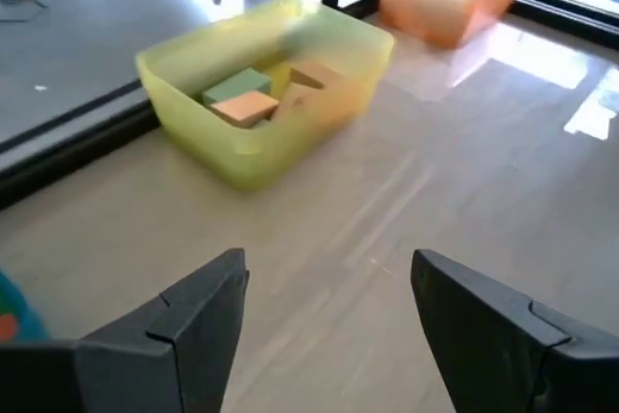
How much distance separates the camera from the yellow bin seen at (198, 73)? About 33.4cm
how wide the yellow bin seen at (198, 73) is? About 20.3cm
